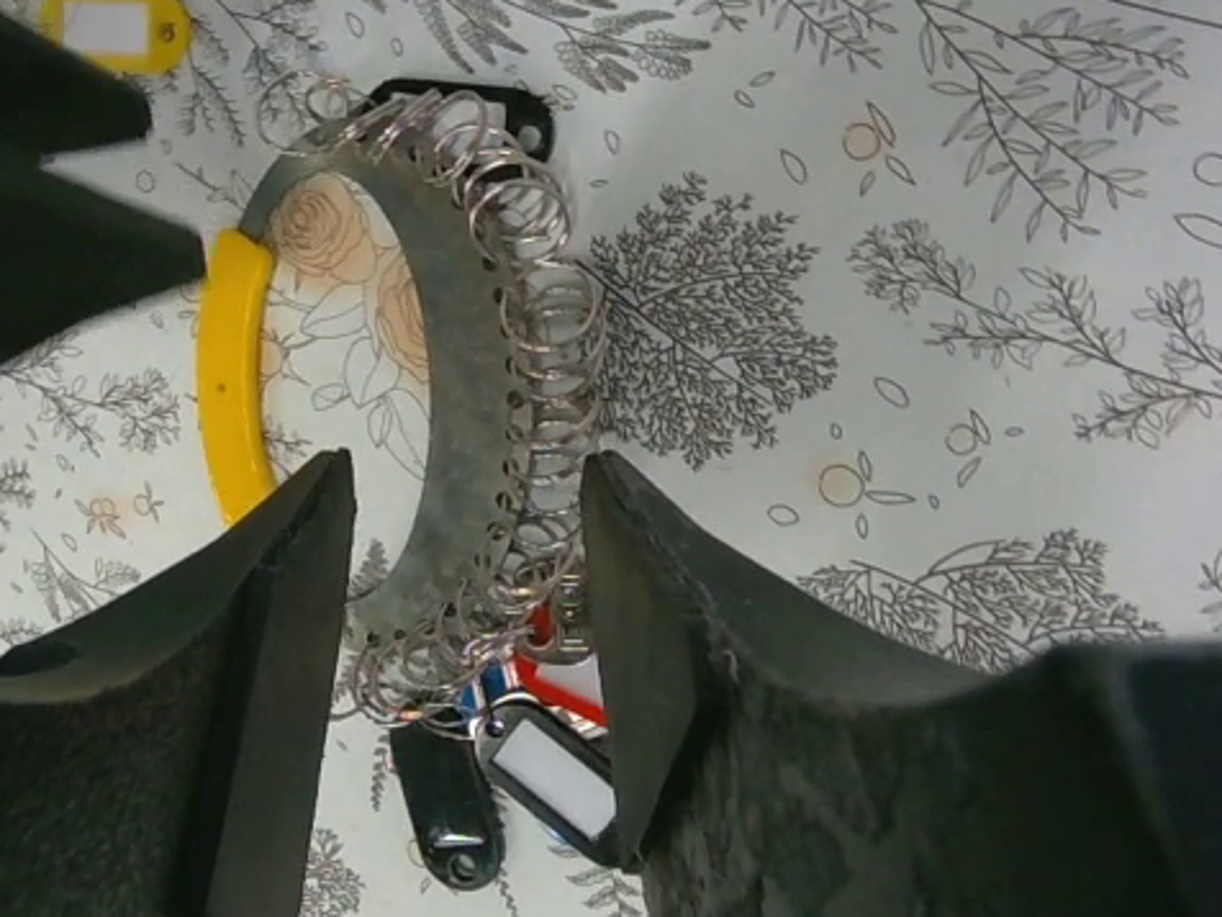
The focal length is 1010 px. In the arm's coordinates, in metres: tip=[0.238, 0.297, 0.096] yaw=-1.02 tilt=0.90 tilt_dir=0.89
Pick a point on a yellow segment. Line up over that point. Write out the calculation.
Yellow segment: at (240, 270)
Spot straight below the gripper: (622, 412)
Gap right in the image ≈ -0.099 m
Gap up in the image ≈ 0.034 m
Image right, in the arm's axes = (cos(yaw), sin(yaw)) = (cos(-1.02), sin(-1.02)) = (0.523, -0.852)
Image up, in the arm's axes = (-sin(yaw), cos(yaw)) = (0.852, 0.523)
Move = gap right × image right + gap up × image up = -0.099 × (0.523, -0.852) + 0.034 × (0.852, 0.523) = (-0.023, 0.102) m
New position = tip + move = (0.238, 0.297) + (-0.023, 0.102) = (0.215, 0.399) m
Distance to move = √((-0.023)² + 0.102²) = 0.105 m
Lined up before the move (within 0.02 m)? 0.105 ≥ 0.02, so no
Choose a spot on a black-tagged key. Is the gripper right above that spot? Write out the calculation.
Black-tagged key: at (450, 810)
Spot straight below the gripper: (622, 412)
Gap right in the image ≈ -0.042 m
Gap up in the image ≈ -0.101 m
Image right, in the arm's axes = (cos(yaw), sin(yaw)) = (cos(-1.02), sin(-1.02)) = (0.523, -0.852)
Image up, in the arm's axes = (-sin(yaw), cos(yaw)) = (0.852, 0.523)
Move = gap right × image right + gap up × image up = -0.042 × (0.523, -0.852) + (-0.101) × (0.852, 0.523) = (-0.108, -0.017) m
New position = tip + move = (0.238, 0.297) + (-0.108, -0.017) = (0.130, 0.280) m
Distance to move = √((-0.108)² + (-0.017)²) = 0.109 m
Lined up (within 0.02 m)? 0.109 ≥ 0.02, so no
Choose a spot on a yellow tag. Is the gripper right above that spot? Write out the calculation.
Yellow tag: at (132, 29)
Spot straight below the gripper: (622, 412)
Gap right in the image ≈ -0.134 m
Gap up in the image ≈ 0.100 m
Image right, in the arm's axes = (cos(yaw), sin(yaw)) = (cos(-1.02), sin(-1.02)) = (0.523, -0.852)
Image up, in the arm's axes = (-sin(yaw), cos(yaw)) = (0.852, 0.523)
Move = gap right × image right + gap up × image up = -0.134 × (0.523, -0.852) + 0.100 × (0.852, 0.523) = (0.015, 0.166) m
New position = tip + move = (0.238, 0.297) + (0.015, 0.166) = (0.253, 0.463) m
Distance to move = √(0.015² + 0.166²) = 0.167 m
Lined up (within 0.02 m)? 0.167 ≥ 0.02, so no
